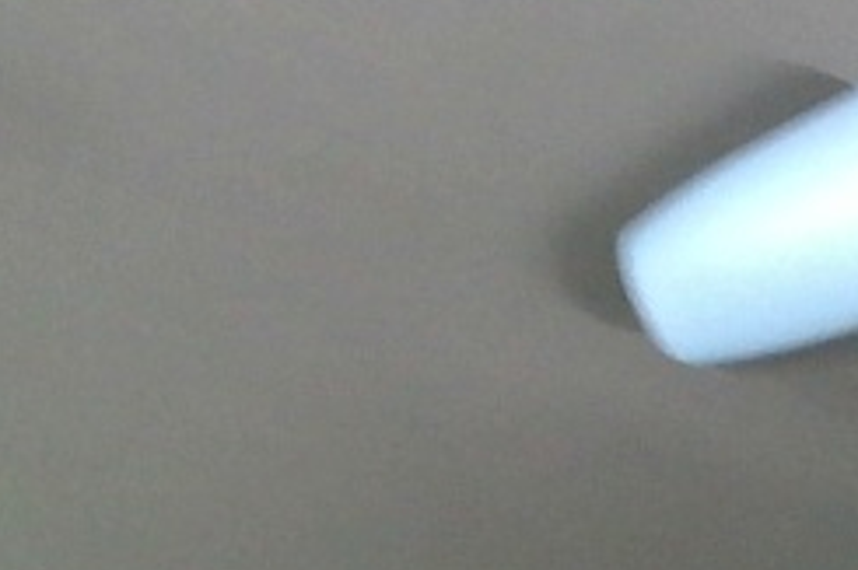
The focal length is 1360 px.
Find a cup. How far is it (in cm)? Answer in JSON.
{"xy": [796, 232], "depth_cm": 47.6}
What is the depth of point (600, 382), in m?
0.540
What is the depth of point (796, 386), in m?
0.536
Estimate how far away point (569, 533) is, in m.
0.560
